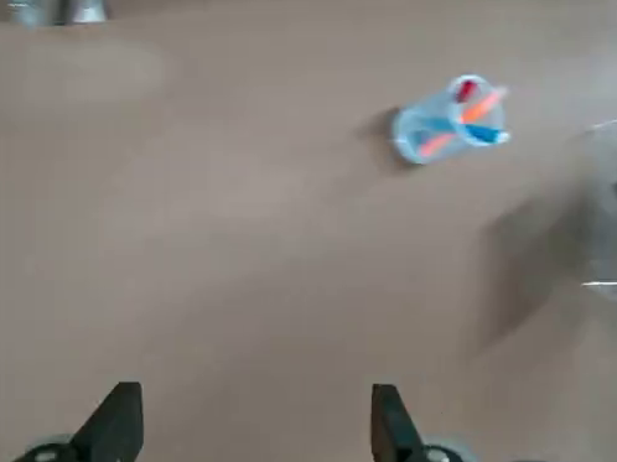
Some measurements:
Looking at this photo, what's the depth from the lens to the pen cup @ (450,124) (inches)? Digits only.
24.2
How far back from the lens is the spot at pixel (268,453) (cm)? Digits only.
49.6
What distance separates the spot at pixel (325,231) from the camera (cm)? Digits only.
57.4
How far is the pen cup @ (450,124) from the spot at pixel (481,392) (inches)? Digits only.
14.8
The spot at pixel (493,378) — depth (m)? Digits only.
0.705
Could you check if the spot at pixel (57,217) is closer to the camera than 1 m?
Yes.
